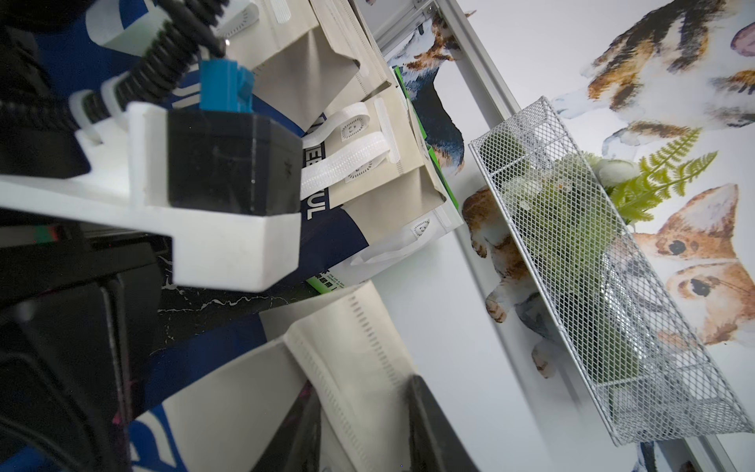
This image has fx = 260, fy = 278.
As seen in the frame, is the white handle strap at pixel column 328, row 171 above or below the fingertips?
above
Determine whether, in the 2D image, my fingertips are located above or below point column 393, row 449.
above
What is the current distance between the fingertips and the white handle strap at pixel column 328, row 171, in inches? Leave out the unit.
6.9
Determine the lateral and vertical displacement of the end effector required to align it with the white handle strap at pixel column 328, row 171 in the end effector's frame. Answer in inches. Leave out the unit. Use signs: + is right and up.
(-1.4, 1.4)
